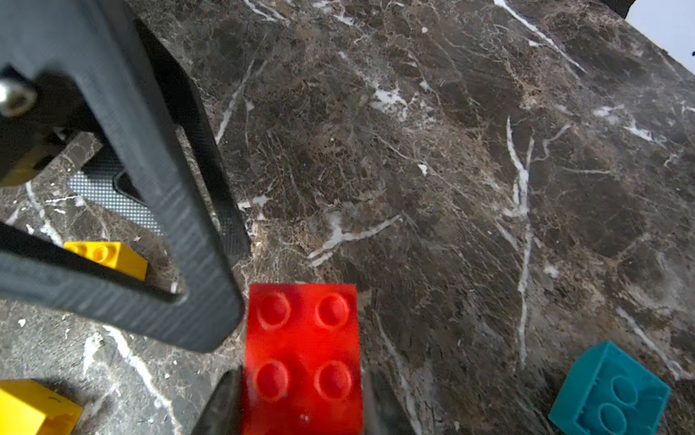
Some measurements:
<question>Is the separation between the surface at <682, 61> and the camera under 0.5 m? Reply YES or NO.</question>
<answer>YES</answer>
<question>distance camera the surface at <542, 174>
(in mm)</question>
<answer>273 mm</answer>
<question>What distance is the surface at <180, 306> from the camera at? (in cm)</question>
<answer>7.4 cm</answer>
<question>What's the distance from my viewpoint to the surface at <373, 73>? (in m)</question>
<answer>0.287 m</answer>
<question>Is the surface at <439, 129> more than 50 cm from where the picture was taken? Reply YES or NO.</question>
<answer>NO</answer>
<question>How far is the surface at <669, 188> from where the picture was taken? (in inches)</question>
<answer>11.2 in</answer>
